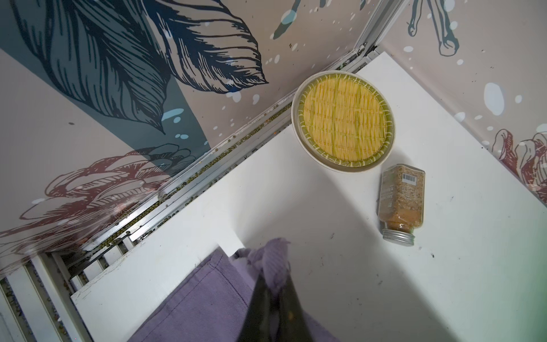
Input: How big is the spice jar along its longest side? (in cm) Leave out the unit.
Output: 11.7
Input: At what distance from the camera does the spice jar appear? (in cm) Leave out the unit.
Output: 29.8
